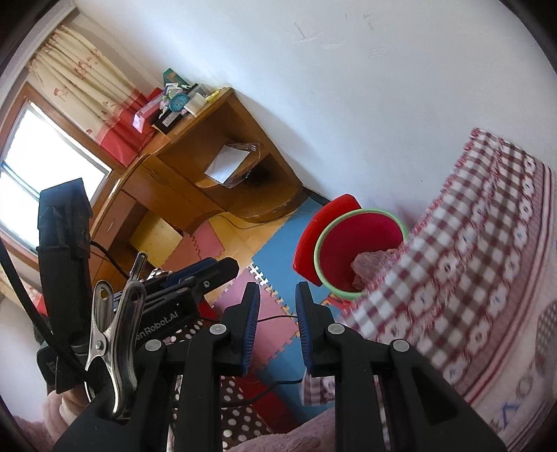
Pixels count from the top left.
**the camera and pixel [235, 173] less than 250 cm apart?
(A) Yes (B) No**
A

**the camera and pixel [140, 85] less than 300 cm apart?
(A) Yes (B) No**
A

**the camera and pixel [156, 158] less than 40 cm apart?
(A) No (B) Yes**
A

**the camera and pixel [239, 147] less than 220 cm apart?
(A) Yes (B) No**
A

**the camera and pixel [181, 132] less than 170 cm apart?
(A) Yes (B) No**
A

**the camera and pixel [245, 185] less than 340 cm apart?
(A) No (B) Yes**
B

